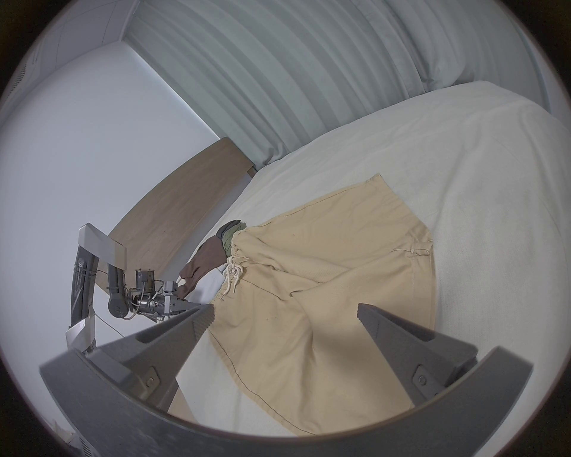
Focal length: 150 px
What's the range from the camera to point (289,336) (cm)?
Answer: 19.5 centimeters
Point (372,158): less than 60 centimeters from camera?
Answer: yep
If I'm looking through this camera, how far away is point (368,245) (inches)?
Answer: 8.5 inches
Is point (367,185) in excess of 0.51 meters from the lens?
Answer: nope
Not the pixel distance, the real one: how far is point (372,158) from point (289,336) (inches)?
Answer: 19.0 inches
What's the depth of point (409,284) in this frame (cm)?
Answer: 13.1 centimeters
